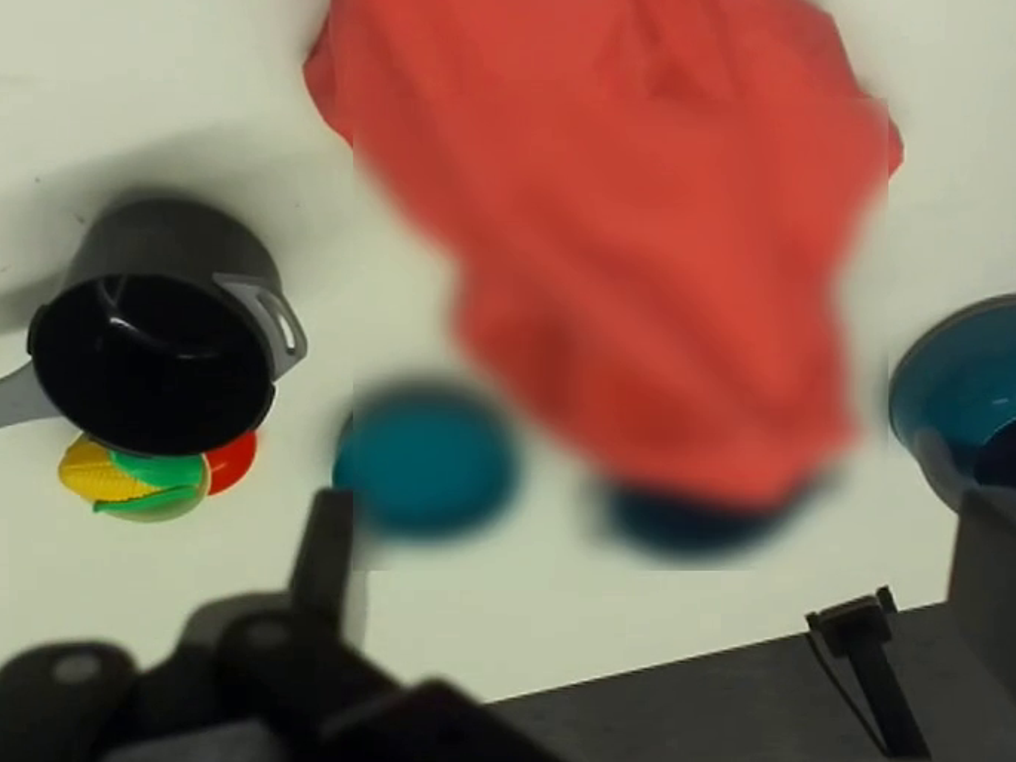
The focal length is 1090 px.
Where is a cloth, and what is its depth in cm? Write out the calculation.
Pixel: (604, 111)
Opposite edges: (445, 247), (825, 13)
Apparent size = √((825 - 445)² + (247 - 13)²) = 446 px
Real size ≈ 20.3 cm
Distance = focal length · real size / apparent size = 1090 · 20.3 / 446 = 49.6 cm
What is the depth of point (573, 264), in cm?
49.4
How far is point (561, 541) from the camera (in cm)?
73.7
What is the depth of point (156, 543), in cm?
71.7
